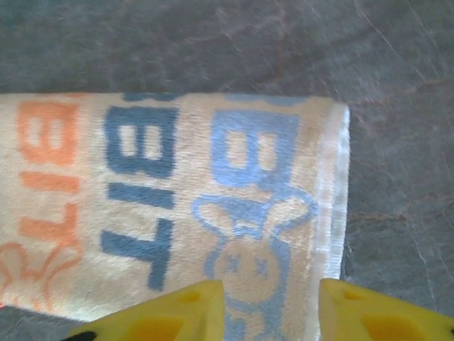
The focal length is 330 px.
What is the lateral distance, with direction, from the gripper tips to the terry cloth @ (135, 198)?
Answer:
2.7 inches to the left.
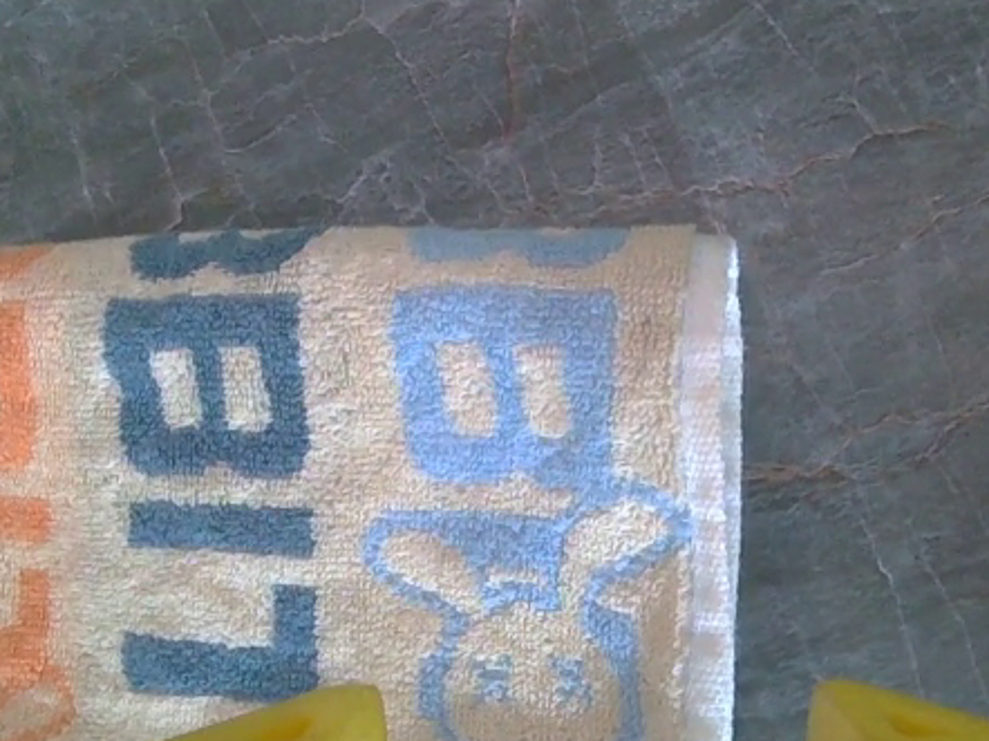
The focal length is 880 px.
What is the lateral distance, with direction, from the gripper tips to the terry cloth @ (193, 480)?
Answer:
3.0 inches to the left.
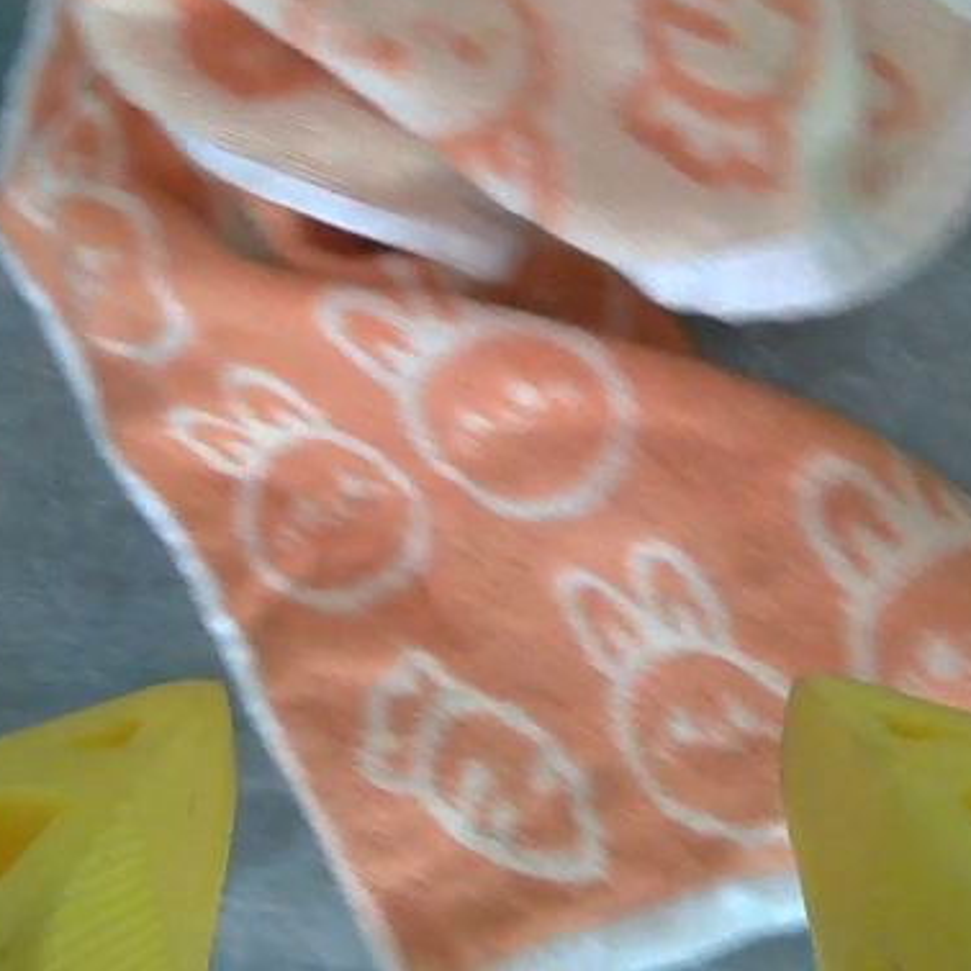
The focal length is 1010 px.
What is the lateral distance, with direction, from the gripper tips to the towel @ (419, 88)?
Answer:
0.6 inches to the left.
